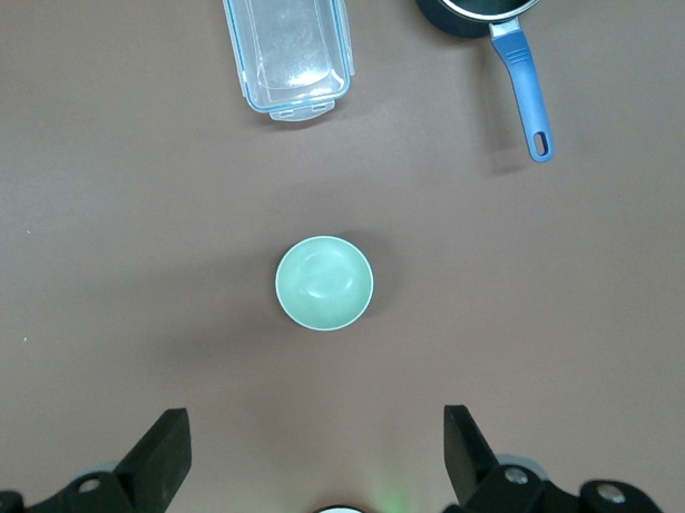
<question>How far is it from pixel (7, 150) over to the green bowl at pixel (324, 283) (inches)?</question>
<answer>Around 19.2 inches.</answer>
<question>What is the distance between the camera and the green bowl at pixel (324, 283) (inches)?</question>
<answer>Around 24.9 inches.</answer>
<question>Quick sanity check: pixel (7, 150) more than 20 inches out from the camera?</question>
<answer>yes</answer>
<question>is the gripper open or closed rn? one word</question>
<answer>Open</answer>
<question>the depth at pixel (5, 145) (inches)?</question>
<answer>Maybe 23.9 inches.</answer>
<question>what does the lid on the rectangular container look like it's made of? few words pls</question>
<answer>Clear plastic</answer>
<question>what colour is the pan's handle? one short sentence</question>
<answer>The pan's handle is blue.</answer>
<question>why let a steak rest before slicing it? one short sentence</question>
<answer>Resting helps the meat hold on to its juices when it's cut.</answer>
